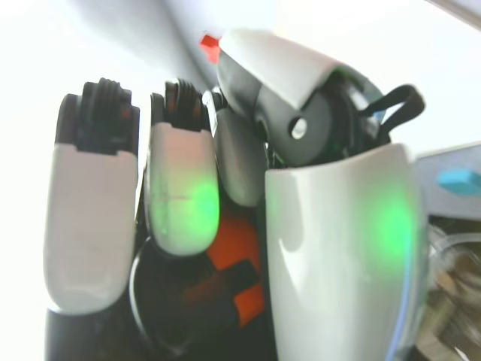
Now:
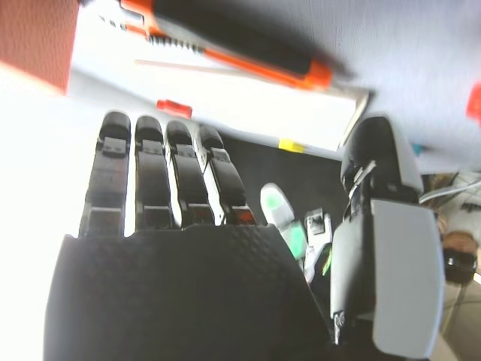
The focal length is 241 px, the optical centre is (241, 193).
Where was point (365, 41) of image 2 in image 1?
out of view
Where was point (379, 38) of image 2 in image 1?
out of view
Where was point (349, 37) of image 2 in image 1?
out of view
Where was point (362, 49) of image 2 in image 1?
out of view
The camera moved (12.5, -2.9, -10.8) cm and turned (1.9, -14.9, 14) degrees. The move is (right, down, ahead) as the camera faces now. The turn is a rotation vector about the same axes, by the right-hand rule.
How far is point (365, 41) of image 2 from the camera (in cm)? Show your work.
In image 1: out of view, so can't triangulate
Depth by eye ≈ 12.6 cm
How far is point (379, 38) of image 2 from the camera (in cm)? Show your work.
In image 1: out of view, so can't triangulate
Depth by eye ≈ 12.0 cm
